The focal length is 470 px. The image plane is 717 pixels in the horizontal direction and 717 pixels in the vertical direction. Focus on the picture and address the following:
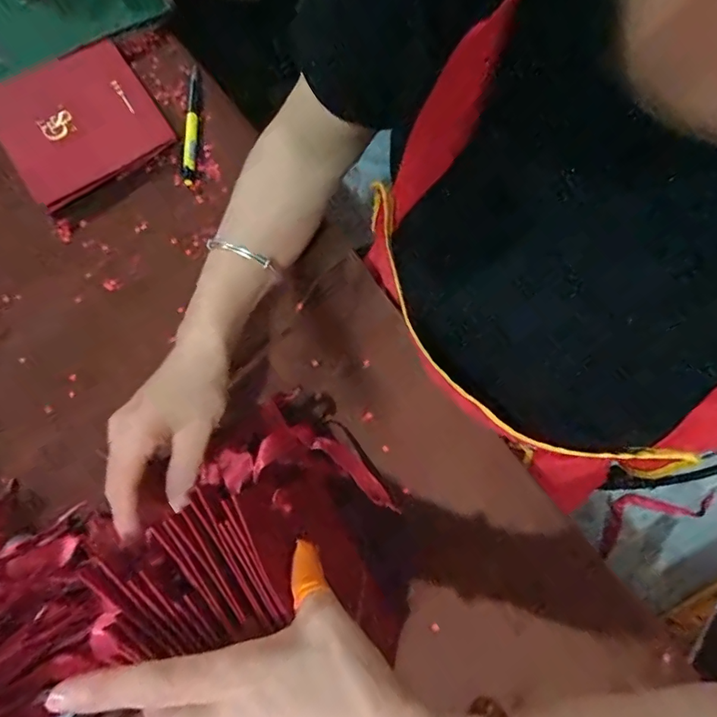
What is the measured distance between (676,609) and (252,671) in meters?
0.90

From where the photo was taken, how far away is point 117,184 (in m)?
0.45

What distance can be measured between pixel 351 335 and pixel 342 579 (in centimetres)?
19.4

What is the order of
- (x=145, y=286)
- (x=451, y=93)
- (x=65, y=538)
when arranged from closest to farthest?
(x=451, y=93) → (x=65, y=538) → (x=145, y=286)

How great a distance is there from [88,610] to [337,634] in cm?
23.3

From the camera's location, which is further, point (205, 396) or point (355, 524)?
point (355, 524)

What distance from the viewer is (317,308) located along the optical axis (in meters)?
0.42

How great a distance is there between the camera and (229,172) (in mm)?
456

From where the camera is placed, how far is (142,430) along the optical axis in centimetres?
29.3

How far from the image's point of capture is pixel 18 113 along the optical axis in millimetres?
456

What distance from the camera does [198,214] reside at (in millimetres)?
442

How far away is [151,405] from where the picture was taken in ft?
0.98

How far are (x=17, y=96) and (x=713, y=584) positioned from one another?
1193mm

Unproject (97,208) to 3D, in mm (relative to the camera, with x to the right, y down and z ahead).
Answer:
(-246, -142, 449)

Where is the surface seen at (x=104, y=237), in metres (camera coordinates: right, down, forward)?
(-0.237, -0.113, 0.442)

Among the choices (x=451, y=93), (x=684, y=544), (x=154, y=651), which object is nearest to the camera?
(x=451, y=93)

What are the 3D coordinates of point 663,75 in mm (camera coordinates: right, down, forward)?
(93, -87, 145)

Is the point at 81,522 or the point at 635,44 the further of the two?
the point at 81,522

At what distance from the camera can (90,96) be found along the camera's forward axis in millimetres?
486

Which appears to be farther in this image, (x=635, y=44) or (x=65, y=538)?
(x=65, y=538)

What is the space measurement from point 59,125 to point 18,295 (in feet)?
0.55

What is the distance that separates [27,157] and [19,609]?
42.7cm

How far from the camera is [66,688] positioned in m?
0.20
